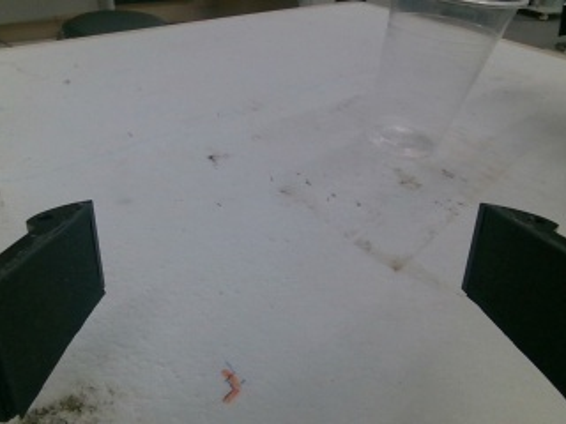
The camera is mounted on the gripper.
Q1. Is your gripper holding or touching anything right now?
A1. No, the gripper is open and there is nothing between its fingers.

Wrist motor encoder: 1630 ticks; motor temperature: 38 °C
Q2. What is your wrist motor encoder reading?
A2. 1630 ticks

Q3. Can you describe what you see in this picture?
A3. A clear plastic cup stands on a white tabletop marked with dirt and smudges, with a small orange-red scrap nearer the camera and dark gripper fingers at either side.

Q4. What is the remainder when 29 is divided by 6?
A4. 5

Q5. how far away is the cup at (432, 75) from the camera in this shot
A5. 233 millimetres

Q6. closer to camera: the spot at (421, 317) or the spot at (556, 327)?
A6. The spot at (556, 327)

